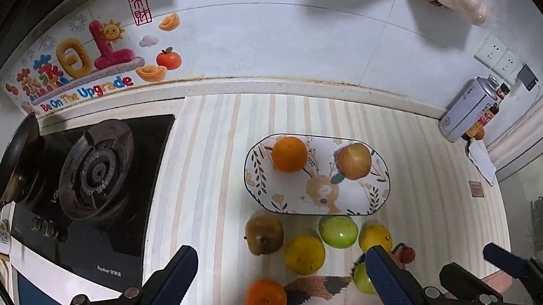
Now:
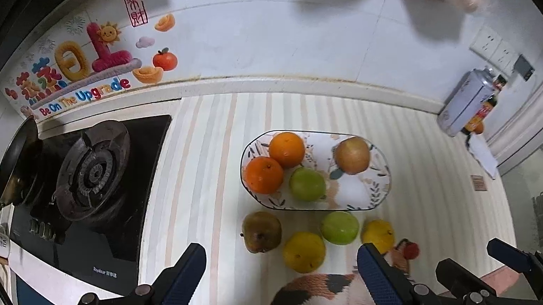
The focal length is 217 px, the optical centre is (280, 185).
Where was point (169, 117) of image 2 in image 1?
[172, 116]
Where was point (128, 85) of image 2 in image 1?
[130, 83]
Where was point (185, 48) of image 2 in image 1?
[188, 48]
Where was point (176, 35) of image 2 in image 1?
[180, 35]
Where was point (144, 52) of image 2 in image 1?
[147, 51]
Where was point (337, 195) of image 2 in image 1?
[338, 199]
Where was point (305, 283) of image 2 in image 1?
[304, 284]
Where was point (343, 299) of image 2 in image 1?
[340, 300]
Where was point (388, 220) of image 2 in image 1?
[387, 225]
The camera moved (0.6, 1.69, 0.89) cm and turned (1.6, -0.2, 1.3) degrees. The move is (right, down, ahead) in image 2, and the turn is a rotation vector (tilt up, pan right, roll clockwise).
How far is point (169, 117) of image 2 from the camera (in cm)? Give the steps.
In image 1: (172, 116)
Lens distortion: too large to triangulate
Estimated depth ≈ 44.3 cm
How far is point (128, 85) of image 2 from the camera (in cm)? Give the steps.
In image 1: (130, 83)
Lens distortion: too large to triangulate
Estimated depth ≈ 41.6 cm
